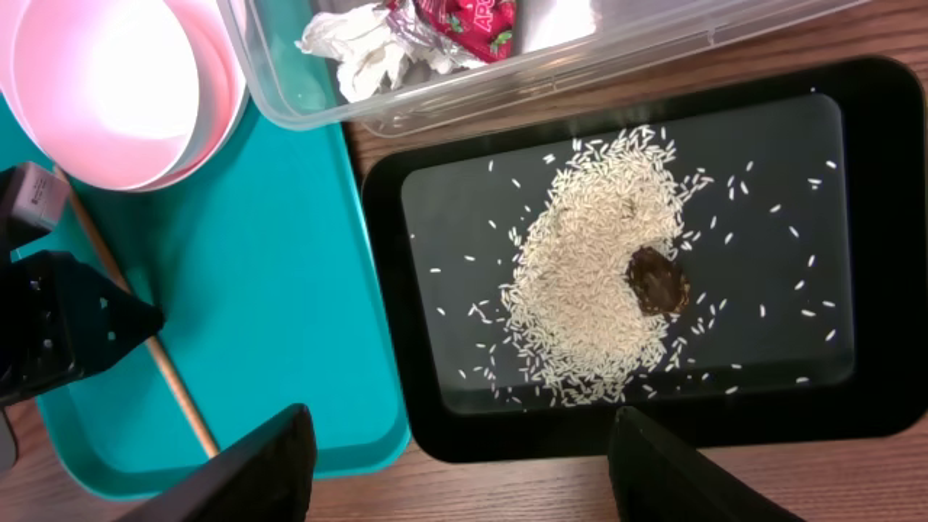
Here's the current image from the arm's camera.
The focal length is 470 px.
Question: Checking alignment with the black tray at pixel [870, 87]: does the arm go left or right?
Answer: Right.

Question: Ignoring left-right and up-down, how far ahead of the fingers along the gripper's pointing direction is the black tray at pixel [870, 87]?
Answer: 16.9 cm.

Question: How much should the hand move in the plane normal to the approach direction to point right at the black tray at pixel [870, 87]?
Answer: Right: 19.7 cm, up: 5.3 cm.

